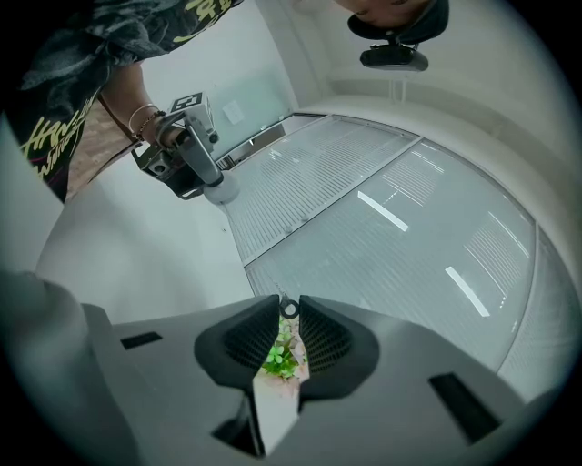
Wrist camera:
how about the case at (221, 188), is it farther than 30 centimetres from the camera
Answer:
no
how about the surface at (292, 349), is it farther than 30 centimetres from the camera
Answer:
no
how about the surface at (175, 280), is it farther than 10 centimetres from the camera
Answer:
yes
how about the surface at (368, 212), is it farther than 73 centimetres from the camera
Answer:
no
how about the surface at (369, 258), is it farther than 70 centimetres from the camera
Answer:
no
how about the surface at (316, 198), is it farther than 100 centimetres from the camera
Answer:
no
